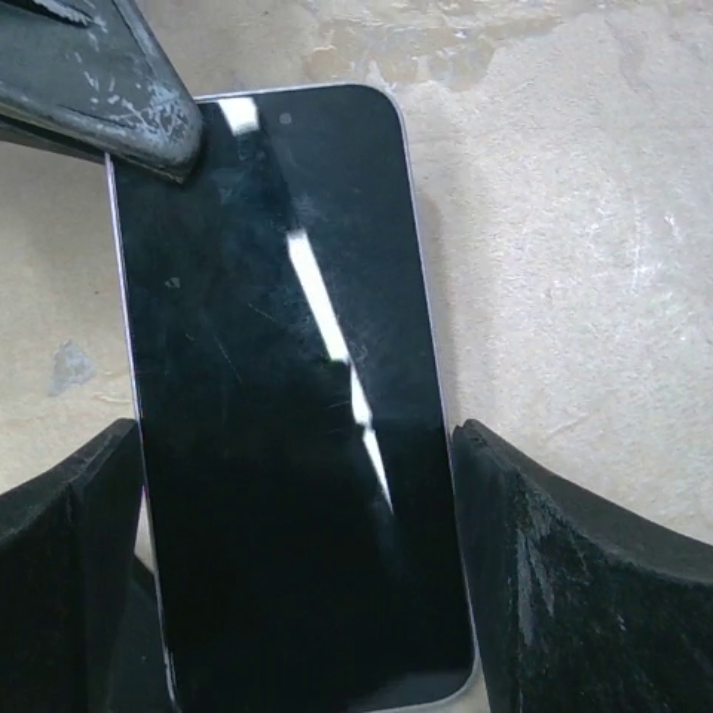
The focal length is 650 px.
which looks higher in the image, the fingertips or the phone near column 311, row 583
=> the fingertips
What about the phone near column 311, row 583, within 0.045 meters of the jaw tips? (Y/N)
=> Y
